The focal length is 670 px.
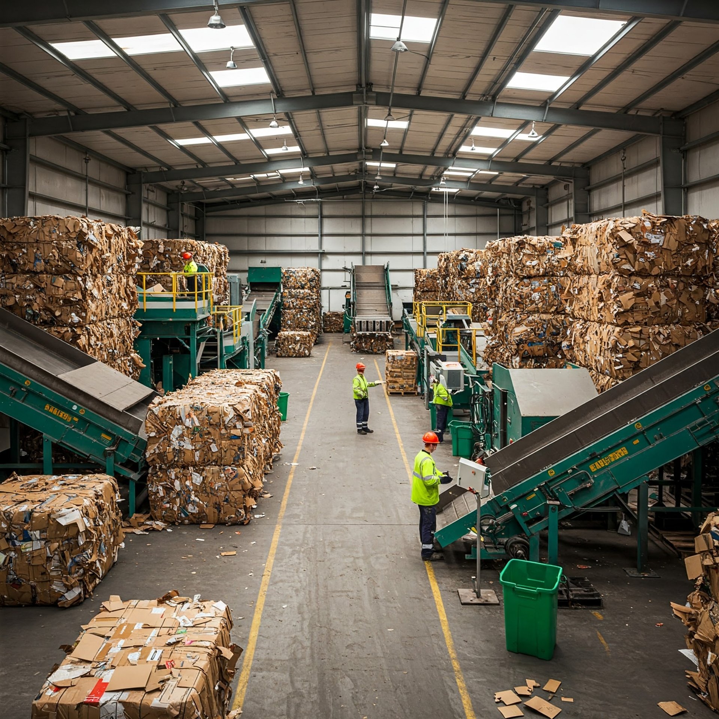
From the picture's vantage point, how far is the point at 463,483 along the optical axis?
303 inches

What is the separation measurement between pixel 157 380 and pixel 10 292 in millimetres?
7504

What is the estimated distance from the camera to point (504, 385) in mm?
10523

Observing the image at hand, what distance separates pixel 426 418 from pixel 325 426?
9.26ft

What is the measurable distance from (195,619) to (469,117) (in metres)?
20.0

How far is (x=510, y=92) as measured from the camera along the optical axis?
18.4 m

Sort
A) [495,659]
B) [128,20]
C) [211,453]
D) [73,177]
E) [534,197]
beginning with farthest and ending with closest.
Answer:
1. [534,197]
2. [73,177]
3. [128,20]
4. [211,453]
5. [495,659]

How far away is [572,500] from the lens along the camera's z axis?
781cm

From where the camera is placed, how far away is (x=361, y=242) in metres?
39.0

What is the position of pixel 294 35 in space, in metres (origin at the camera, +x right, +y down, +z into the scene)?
(-1.45, -7.30, 15.12)

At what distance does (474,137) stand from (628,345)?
17083 mm

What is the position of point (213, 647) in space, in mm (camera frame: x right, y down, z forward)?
(-1030, 2027, 4734)

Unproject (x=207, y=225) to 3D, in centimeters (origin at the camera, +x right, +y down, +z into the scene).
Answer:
(-875, -771, 3872)

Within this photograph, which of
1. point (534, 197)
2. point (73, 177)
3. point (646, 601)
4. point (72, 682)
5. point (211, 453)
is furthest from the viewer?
point (534, 197)

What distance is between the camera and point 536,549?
26.2 feet

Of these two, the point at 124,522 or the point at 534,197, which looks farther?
the point at 534,197

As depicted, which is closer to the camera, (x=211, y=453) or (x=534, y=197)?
(x=211, y=453)

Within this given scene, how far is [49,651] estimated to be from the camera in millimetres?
6395

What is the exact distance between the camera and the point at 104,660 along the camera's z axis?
4.50 m

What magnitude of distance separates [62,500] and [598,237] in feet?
26.2

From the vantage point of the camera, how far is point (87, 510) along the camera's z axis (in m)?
7.48

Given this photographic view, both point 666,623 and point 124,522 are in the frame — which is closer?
point 666,623

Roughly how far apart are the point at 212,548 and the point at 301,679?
3390mm
